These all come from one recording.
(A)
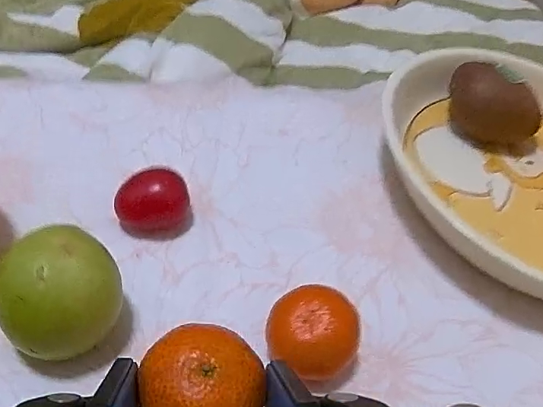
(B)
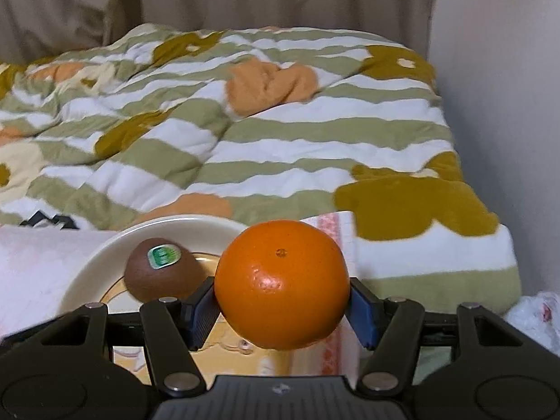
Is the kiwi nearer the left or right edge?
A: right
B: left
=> B
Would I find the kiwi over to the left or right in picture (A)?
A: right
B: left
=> A
